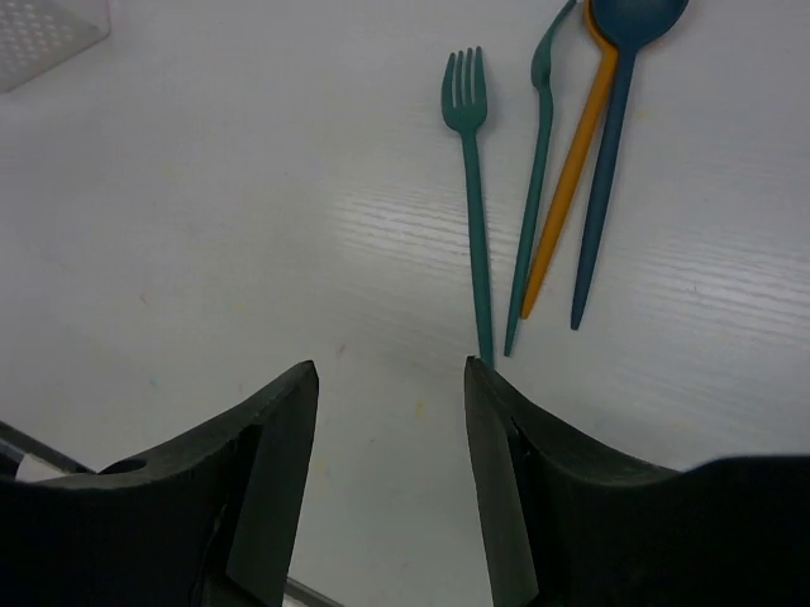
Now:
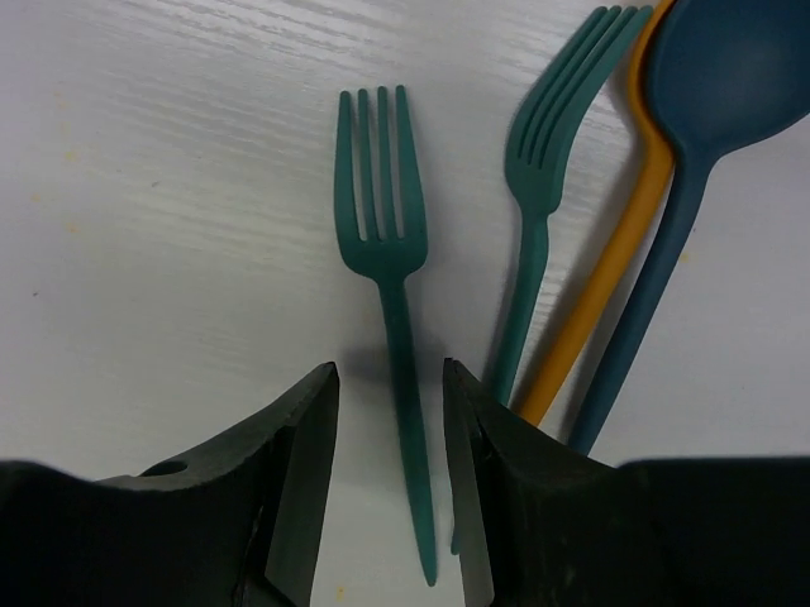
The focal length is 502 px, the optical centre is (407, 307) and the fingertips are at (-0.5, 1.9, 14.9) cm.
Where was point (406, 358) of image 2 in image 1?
[477, 190]
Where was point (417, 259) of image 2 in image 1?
[481, 116]
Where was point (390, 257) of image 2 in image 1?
[468, 117]
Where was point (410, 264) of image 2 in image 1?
[478, 120]
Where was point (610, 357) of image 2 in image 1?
[595, 188]
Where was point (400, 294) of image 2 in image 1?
[473, 143]
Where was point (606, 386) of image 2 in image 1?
[595, 210]
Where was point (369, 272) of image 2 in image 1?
[457, 127]
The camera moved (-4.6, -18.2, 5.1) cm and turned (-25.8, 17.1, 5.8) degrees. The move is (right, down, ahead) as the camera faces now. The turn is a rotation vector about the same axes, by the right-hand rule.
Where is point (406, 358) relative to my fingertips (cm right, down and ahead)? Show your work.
In image 1: (477, 190)
Lens distortion: small
Corrected for the turn = (477, 190) rotated by (25.8, -17.1, -5.8) degrees = (293, -102)
Disparity in y = -102 - 358 = -460 px
Pixels from centre = -102 - 307 = -409 px
Depth = (focal length * move down - pixels from centre * move ahead) / disparity = (502 * (-18.2) - (-409) * 5.1) / (-460) = (-9136.4 - (-2085.9)) / (-460) = -7050.5 / (-460) = 15.3 cm
Right of the camera = (x - centre x) * depth / focal length = (406 - 407) * 15.3 / 502 = 0.0 cm
Down from the camera = (y - centre y) * depth / focal length = (358 - 307) * 15.3 / 502 = 1.6 cm
Offset = (right, down, depth) - fingertips = (0.0, 1.6, 15.3) - (-0.5, 1.9, 14.9) = (0.5, -0.3, 0.4) cm
Between the fingers? maybe
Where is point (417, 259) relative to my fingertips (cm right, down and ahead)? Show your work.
In image 1: (481, 116)
Lens distortion: small
Corrected for the turn = (481, 116) rotated by (25.8, -17.1, -5.8) degrees = (285, -230)
Disparity in y = -230 - 259 = -489 px
Pixels from centre = -230 - 307 = -537 px
Depth = (focal length * move down - pixels from centre * move ahead) / disparity = (502 * (-18.2) - (-537) * 5.1) / (-489) = (-9136.4 - (-2738.7)) / (-489) = -6397.7 / (-489) = 13.1 cm
Right of the camera = (x - centre x) * depth / focal length = (417 - 407) * 13.1 / 502 = 0.3 cm
Down from the camera = (y - centre y) * depth / focal length = (259 - 307) * 13.1 / 502 = -1.3 cm
Offset = (right, down, depth) - fingertips = (0.3, -1.3, 13.1) - (-0.5, 1.9, 14.9) = (0.8, -3.2, -1.8) cm
Between the fingers? no
